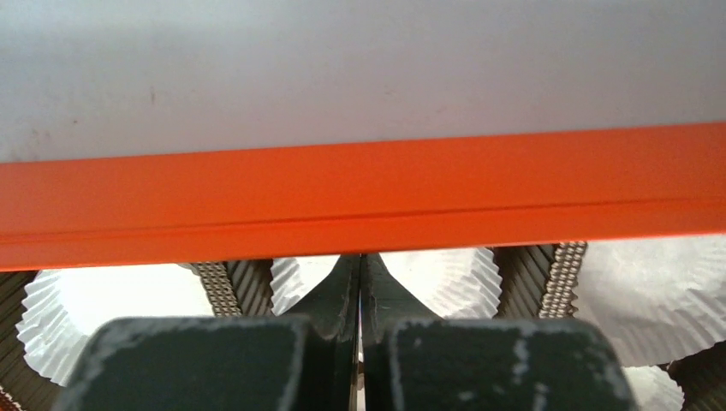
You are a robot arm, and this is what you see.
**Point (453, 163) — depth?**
11.7cm

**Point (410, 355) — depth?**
3.1cm

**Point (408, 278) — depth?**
16.0cm

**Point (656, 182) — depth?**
9.9cm

